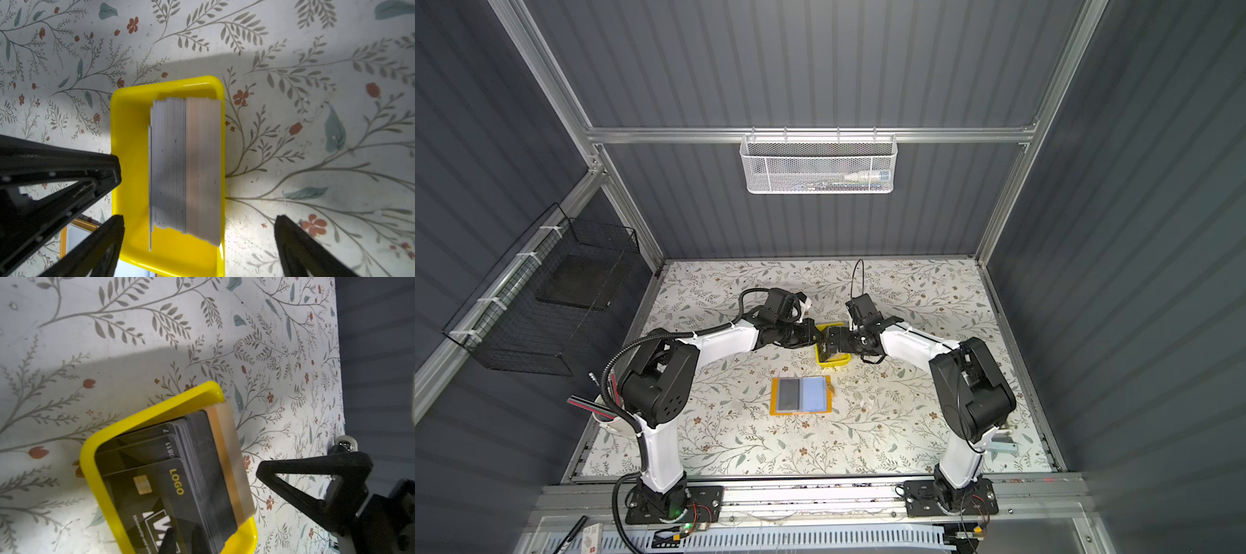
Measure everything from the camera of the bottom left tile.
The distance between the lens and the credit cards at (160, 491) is 11.5 cm.
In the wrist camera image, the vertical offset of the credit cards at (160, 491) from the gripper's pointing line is 0.4 cm up.
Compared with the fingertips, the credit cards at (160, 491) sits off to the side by 1.2 cm left.
